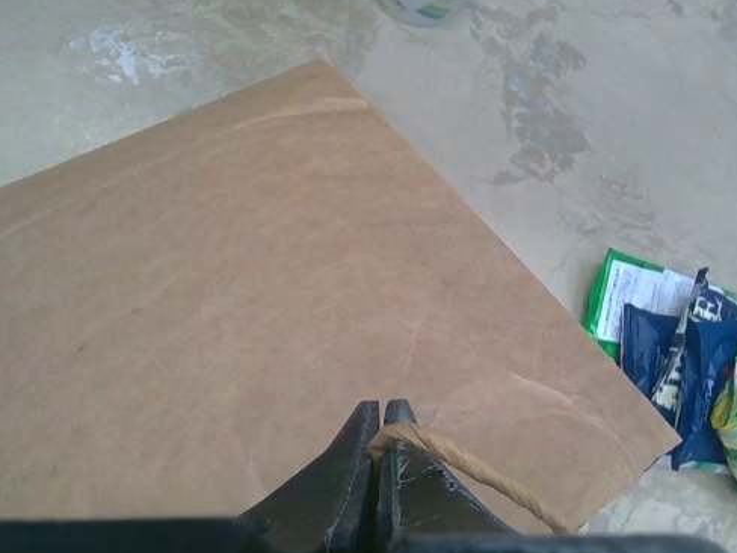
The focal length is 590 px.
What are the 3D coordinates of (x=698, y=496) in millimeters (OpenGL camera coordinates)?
(328, -218, -544)

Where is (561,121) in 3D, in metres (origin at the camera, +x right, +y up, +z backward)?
(0.183, 0.147, -0.554)

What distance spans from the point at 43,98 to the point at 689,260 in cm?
58.1

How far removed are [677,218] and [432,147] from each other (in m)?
0.28

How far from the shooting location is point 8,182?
1.342 feet

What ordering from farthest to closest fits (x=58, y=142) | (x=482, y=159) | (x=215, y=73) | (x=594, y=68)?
(x=594, y=68) > (x=482, y=159) > (x=215, y=73) > (x=58, y=142)

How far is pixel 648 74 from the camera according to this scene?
1.952ft

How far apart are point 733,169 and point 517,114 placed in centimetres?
27.4

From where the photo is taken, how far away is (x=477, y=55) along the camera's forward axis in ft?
1.76

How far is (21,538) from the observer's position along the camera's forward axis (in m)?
0.03

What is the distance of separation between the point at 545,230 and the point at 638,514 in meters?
0.28

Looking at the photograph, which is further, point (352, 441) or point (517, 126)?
point (517, 126)

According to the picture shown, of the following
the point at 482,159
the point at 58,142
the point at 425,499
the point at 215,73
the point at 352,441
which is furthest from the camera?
the point at 482,159

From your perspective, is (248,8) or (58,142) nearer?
(58,142)

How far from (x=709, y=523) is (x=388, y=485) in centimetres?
60.6

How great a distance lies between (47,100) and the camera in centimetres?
42.6

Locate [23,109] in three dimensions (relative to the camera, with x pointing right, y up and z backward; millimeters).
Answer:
(-232, 112, -420)

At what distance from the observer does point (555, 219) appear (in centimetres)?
53.6

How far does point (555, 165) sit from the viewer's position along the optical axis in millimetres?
545

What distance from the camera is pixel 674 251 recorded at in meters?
0.57

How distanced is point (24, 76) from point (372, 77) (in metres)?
0.25

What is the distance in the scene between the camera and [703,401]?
47.2 cm

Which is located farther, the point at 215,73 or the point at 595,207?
the point at 595,207
